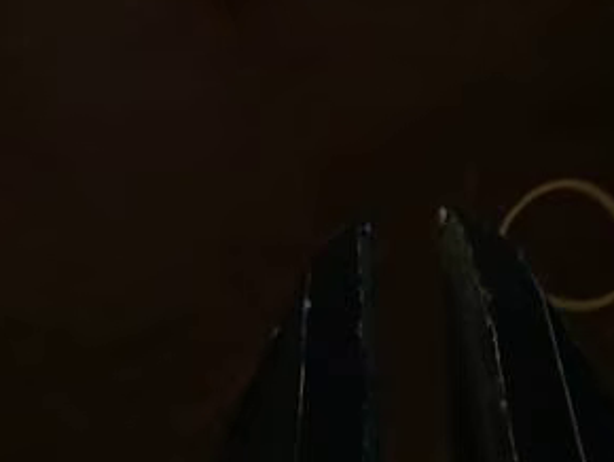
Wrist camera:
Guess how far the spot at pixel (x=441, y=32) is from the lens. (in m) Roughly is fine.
About 0.28 m.

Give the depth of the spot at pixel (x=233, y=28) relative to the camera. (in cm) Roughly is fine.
About 31 cm.

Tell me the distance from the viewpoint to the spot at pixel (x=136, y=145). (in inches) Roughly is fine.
About 11 in.

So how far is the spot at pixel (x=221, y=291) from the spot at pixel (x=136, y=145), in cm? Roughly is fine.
About 8 cm.

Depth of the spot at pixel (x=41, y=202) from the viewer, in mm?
About 271 mm.

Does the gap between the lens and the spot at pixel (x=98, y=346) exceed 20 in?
Nope.

